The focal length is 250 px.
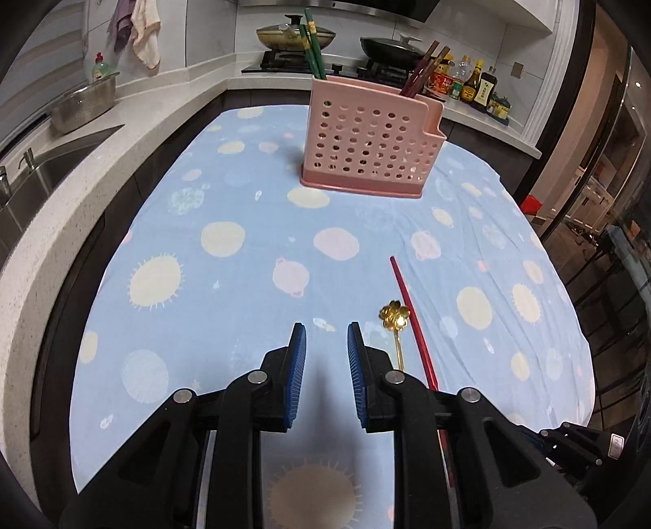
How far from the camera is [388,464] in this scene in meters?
0.14

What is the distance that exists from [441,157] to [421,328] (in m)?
0.43

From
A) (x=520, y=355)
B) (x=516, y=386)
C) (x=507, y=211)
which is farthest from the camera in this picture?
(x=507, y=211)

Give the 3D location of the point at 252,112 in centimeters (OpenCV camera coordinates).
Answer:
(-16.8, -34.3, 47.5)

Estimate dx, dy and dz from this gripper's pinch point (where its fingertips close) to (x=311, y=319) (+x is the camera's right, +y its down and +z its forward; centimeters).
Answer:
(-1.3, 1.2, 7.8)

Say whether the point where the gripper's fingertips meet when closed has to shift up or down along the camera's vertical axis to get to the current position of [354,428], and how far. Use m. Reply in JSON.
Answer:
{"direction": "down", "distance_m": 0.086}

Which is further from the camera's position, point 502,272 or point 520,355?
point 502,272

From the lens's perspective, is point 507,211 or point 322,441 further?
point 507,211

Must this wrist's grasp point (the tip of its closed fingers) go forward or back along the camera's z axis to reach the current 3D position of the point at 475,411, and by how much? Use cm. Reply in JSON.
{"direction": "back", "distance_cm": 7.5}

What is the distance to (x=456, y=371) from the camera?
192 mm

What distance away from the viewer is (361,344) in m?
0.10

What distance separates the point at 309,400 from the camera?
6.53 inches

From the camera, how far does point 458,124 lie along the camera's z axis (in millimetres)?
722

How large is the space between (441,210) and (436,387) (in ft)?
0.85

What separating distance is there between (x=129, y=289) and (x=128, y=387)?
9.9cm

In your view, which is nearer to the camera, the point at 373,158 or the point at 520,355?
the point at 520,355

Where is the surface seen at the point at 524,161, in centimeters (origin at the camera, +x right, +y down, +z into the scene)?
(91.3, -47.4, 81.1)

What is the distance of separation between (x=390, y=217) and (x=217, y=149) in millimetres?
298

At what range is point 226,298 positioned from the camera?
0.21 meters

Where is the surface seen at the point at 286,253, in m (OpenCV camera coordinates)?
(-0.040, -0.011, 0.249)

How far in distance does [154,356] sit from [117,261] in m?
0.13

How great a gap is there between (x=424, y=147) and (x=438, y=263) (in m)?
0.15

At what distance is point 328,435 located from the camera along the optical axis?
0.492 ft

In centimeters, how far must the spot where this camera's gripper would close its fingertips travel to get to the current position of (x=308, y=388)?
7.3

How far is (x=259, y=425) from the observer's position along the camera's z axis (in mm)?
62

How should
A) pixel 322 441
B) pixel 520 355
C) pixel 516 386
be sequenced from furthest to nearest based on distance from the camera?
1. pixel 520 355
2. pixel 516 386
3. pixel 322 441

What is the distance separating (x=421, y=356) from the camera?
198 millimetres
